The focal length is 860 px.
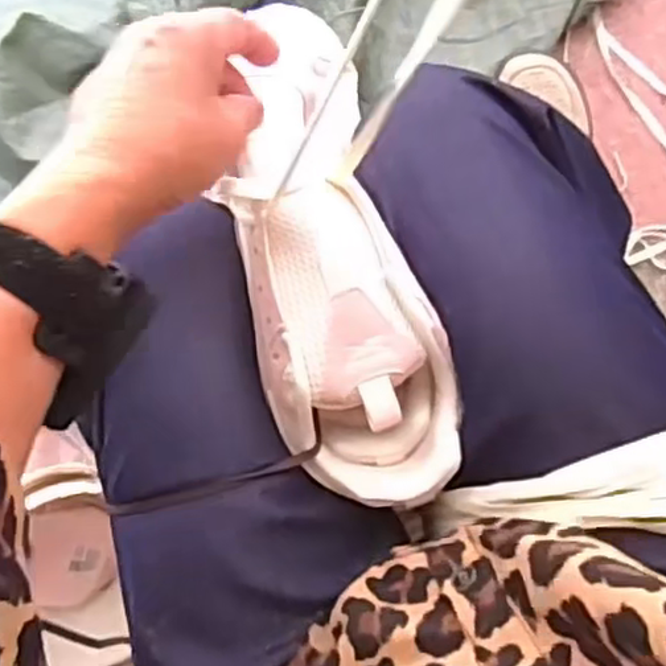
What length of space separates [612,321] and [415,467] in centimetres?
12.1

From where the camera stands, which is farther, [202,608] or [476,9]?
[476,9]

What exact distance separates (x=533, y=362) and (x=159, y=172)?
207 mm

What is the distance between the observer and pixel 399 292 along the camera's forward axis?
1.375 ft

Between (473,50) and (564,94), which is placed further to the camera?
(473,50)

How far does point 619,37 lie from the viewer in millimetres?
915

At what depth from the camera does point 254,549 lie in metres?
0.431

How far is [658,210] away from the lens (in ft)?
2.949

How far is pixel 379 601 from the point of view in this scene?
0.389 meters

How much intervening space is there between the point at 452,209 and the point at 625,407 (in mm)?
126

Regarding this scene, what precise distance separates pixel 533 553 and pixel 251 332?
7.12 inches

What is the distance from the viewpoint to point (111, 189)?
0.296m

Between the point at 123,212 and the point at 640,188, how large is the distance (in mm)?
724

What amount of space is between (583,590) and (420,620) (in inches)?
3.68

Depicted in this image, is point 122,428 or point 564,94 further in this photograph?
point 564,94

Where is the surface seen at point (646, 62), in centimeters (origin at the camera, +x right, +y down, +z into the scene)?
(33.1, -28.6, 91.1)

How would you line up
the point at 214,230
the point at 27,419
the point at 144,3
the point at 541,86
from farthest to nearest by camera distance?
the point at 144,3 → the point at 541,86 → the point at 214,230 → the point at 27,419

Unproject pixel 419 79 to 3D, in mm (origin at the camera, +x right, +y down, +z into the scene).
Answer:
(45, -132, 446)

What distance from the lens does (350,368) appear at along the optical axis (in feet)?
1.343

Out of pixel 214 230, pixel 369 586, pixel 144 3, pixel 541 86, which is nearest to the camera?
pixel 369 586

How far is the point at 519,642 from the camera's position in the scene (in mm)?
339

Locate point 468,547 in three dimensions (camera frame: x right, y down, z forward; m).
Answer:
(0.060, 0.095, 0.387)

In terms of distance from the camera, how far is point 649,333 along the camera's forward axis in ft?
1.408
